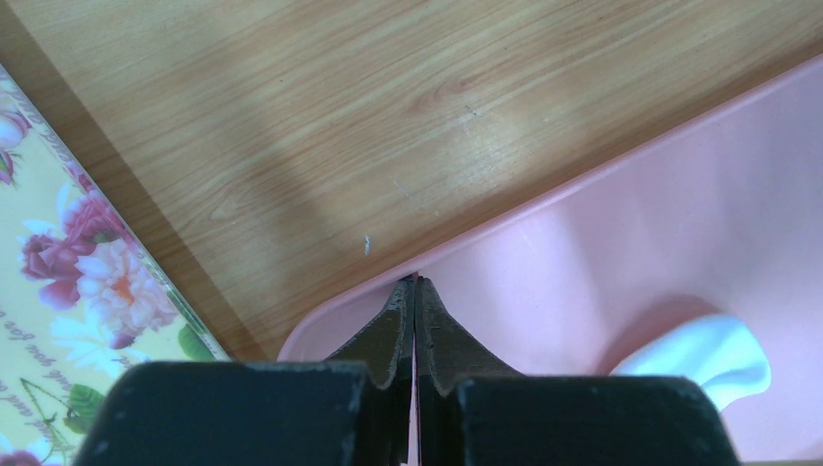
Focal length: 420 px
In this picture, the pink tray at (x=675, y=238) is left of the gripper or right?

right

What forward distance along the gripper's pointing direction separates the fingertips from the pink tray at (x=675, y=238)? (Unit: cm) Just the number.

2.6

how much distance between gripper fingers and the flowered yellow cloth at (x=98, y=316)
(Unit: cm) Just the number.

10.5

